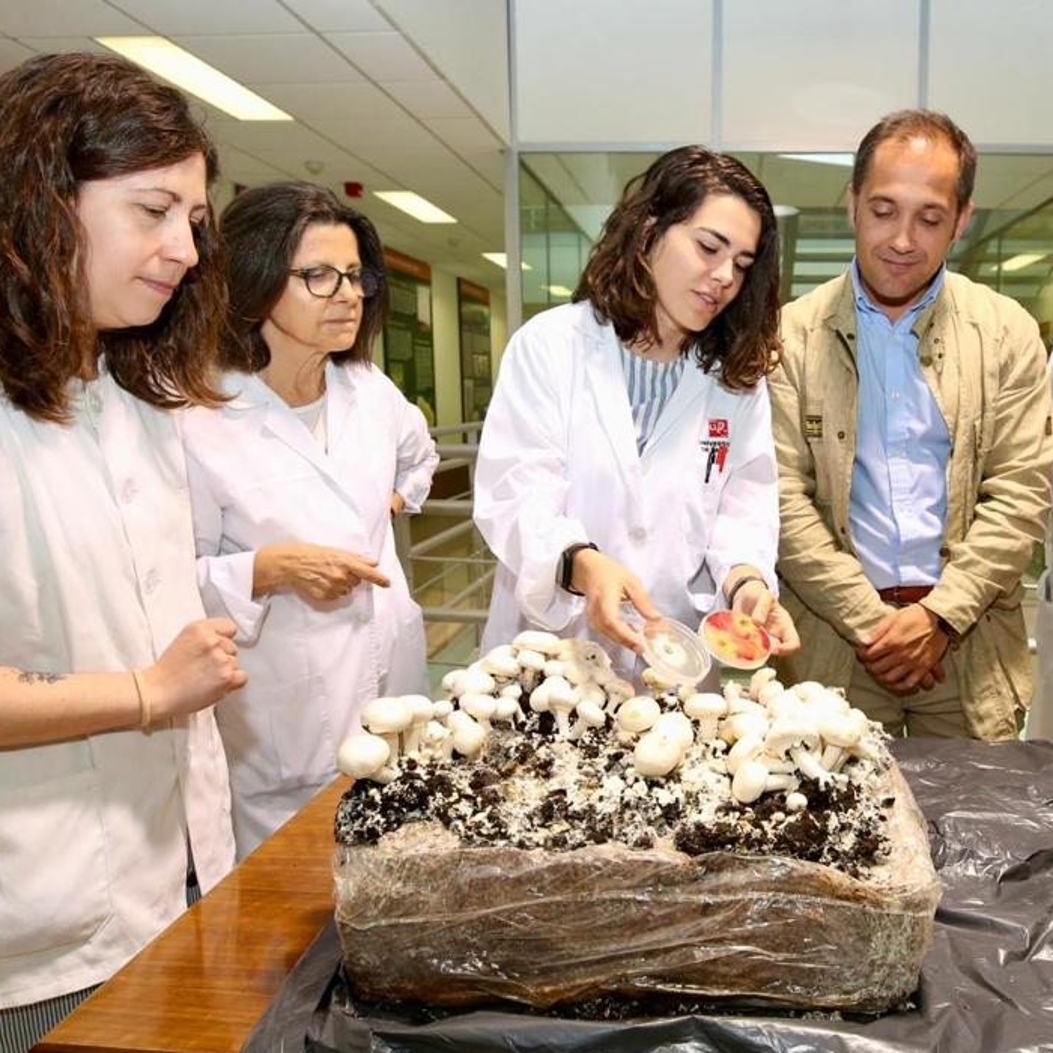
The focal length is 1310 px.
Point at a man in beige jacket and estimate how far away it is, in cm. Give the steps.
Location: (909, 458)
Edges: (903, 110), (919, 733)
Span in the image = √((919 - 903)² + (733 - 110)²) = 623 px
True span ≈ 83.1 cm
Distance = focal length · true span / span in the image = 1310 · 83.1 / 623 = 174.7 cm
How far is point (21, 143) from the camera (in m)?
0.99
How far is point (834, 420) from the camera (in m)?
1.73
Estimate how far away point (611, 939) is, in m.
0.94
